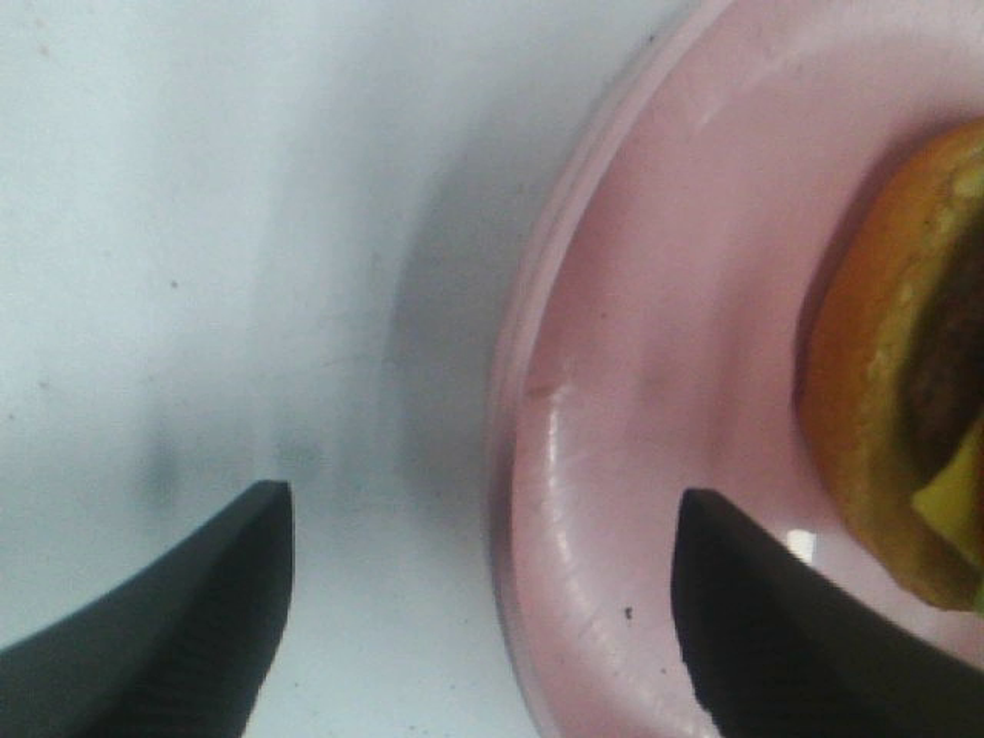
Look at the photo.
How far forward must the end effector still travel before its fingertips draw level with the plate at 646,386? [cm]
3.0 centimetres
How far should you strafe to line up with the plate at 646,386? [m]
0.029 metres to the right
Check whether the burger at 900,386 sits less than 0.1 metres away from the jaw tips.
yep
